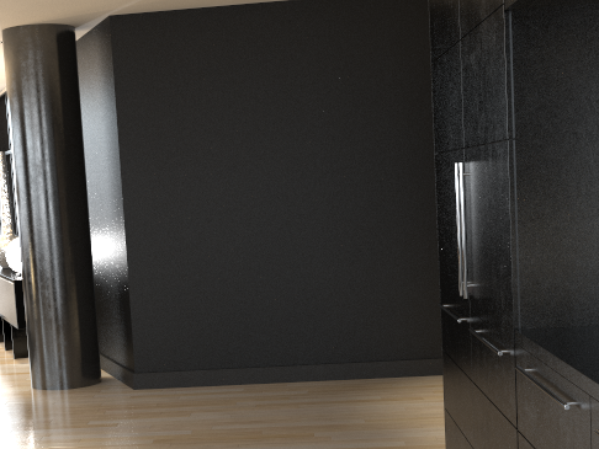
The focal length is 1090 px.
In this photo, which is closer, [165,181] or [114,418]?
[114,418]

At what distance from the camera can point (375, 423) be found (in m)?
6.47

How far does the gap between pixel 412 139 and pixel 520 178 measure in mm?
5043

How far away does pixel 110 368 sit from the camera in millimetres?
8634

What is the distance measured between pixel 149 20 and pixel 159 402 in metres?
2.73

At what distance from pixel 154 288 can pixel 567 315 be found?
5.33 meters

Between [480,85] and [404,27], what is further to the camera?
[404,27]

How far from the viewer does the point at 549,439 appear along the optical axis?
2559 millimetres

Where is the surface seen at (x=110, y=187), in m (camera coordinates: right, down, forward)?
(-1.44, -0.28, 8.24)

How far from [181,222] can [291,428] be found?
209cm

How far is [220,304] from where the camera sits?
7937mm

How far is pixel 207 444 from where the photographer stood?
6.11 m

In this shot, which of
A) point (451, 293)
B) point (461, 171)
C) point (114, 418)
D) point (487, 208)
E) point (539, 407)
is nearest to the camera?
point (539, 407)

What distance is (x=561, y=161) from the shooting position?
2.89 metres

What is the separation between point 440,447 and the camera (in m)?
5.84

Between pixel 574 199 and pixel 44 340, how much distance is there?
5.88 m

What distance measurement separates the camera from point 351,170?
7.91 metres

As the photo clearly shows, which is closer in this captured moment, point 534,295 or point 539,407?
point 539,407

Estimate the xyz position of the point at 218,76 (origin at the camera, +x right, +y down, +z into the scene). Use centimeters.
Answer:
(-58, -105, 788)

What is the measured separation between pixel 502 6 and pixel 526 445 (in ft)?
3.68

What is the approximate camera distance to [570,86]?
2886mm

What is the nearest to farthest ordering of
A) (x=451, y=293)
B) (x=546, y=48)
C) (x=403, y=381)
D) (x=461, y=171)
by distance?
(x=546, y=48) < (x=461, y=171) < (x=451, y=293) < (x=403, y=381)

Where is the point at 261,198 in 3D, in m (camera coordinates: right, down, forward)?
(-0.27, -0.18, 7.91)
